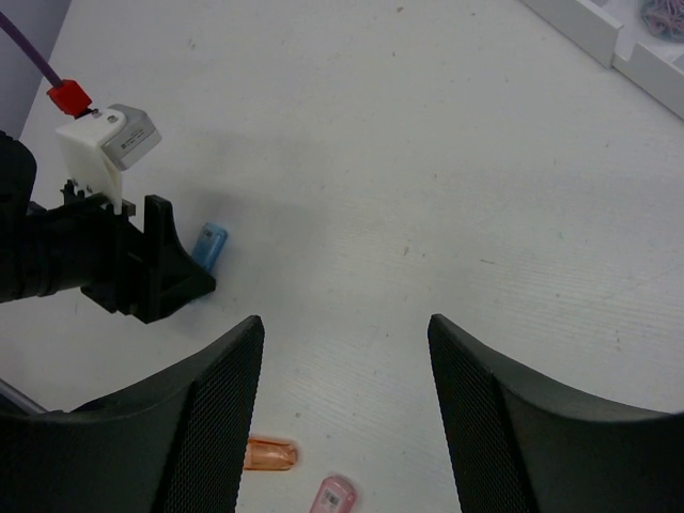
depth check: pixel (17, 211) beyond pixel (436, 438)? Nope
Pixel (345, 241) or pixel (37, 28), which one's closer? Pixel (345, 241)
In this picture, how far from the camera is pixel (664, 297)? Roughly 10 inches
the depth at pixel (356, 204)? Roughly 14 inches
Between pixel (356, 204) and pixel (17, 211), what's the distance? Roughly 9 inches
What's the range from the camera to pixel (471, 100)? Roughly 13 inches
